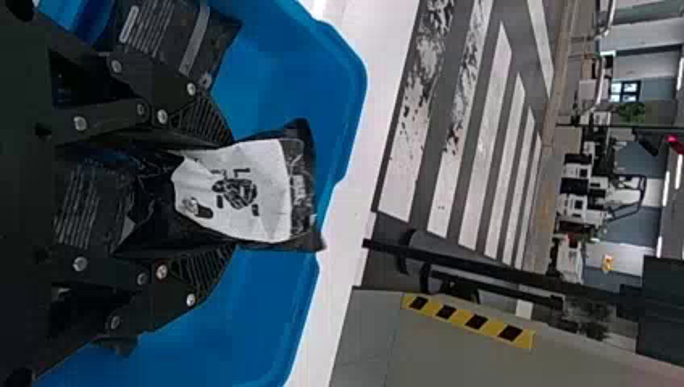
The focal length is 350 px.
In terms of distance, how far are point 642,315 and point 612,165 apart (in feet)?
30.154

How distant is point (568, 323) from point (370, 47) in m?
13.581

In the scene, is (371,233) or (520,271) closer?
(520,271)

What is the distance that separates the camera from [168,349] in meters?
0.290

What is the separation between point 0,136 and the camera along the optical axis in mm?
87

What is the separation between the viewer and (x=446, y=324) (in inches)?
84.62

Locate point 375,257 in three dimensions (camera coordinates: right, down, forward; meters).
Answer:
(0.161, 0.383, 2.055)

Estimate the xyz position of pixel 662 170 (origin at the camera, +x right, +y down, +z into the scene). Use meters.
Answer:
(7.780, -0.541, 8.593)

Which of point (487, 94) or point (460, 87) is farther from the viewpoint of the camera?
point (487, 94)

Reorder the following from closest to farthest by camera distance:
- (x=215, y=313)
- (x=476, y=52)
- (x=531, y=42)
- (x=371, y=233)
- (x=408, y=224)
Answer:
(x=215, y=313), (x=371, y=233), (x=408, y=224), (x=476, y=52), (x=531, y=42)

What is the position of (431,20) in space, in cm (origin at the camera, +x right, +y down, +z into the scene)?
(54.3, -111.3, 225.5)

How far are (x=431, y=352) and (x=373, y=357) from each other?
364 millimetres

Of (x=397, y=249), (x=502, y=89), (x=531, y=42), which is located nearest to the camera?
(x=397, y=249)

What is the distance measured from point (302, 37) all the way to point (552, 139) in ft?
22.791

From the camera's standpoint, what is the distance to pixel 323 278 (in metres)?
0.468

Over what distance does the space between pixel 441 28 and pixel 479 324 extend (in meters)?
1.937

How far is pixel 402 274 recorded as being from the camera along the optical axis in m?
2.360

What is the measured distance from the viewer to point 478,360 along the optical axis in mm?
2004

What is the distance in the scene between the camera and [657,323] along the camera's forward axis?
3.732 ft

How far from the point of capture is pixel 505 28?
3.569 meters

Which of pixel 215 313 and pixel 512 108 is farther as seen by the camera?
pixel 512 108

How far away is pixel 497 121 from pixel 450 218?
1425mm

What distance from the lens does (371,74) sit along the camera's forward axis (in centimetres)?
49.8
